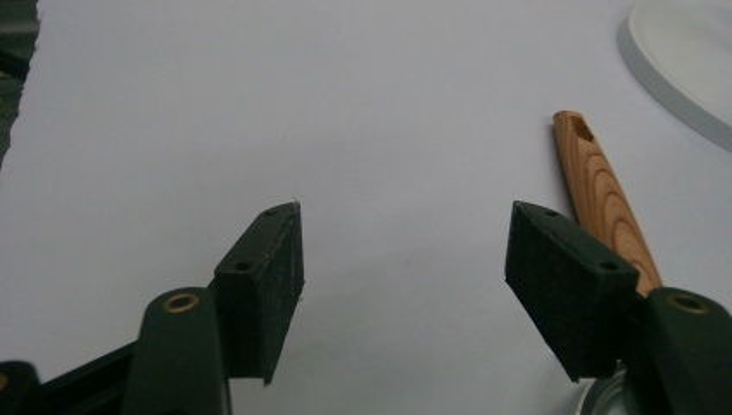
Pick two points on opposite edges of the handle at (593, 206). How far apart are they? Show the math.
Actual size ≈ 2.1 cm
Edges: (576, 215), (624, 192)
Apparent size = √((624 − 576)² + (215 − 192)²) = 53 px
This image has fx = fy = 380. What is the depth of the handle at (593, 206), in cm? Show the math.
Depth = focal length × actual size / apparent size = 380 × 2.1 / 53 = 15.1 cm
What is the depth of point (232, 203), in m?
0.154
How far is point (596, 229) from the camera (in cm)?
14.9
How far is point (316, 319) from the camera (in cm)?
13.1
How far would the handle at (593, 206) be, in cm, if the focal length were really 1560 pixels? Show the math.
Depth = focal length × actual size / apparent size = 1560 × 2.1 / 53 = 61.8 cm
